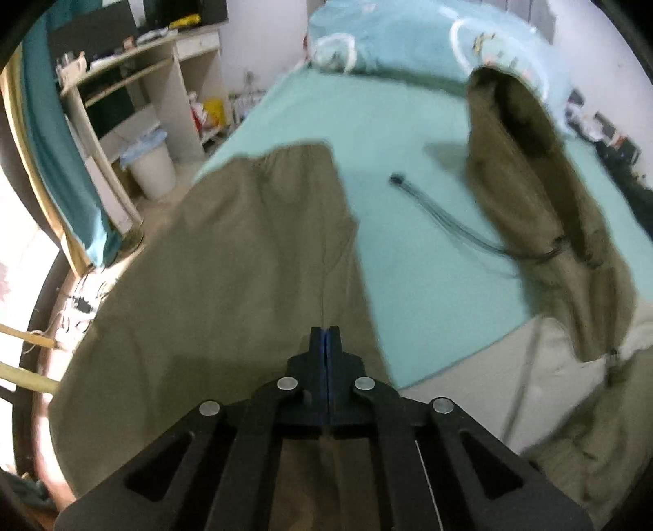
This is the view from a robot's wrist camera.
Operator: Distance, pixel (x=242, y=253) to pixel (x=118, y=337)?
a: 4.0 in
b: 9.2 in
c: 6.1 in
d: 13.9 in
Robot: a
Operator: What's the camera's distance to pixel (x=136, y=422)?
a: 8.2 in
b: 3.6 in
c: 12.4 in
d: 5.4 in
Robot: b
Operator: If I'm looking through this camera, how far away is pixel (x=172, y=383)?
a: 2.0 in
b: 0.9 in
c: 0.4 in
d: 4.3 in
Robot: d
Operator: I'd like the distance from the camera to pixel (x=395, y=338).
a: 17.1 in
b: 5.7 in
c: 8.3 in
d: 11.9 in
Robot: b
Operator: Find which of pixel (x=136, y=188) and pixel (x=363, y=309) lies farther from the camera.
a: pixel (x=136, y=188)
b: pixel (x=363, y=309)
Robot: a
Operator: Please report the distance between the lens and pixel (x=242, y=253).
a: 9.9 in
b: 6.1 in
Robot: b
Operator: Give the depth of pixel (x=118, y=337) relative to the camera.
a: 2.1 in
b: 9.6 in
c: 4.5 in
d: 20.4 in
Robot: c
